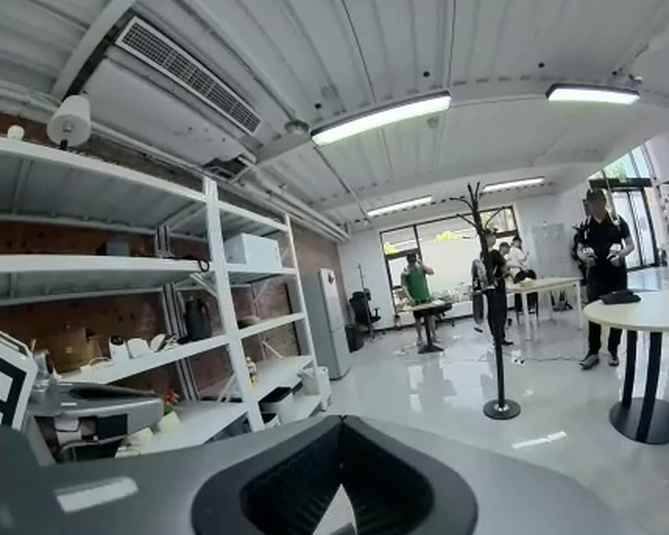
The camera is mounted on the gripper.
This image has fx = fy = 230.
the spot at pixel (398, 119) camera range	6.0 feet
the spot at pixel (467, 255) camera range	15.6 feet
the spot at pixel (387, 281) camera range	17.3 feet
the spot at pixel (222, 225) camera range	6.0 feet
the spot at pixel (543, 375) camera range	5.1 feet
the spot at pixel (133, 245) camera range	4.4 feet
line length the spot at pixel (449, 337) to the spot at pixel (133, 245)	14.3 feet
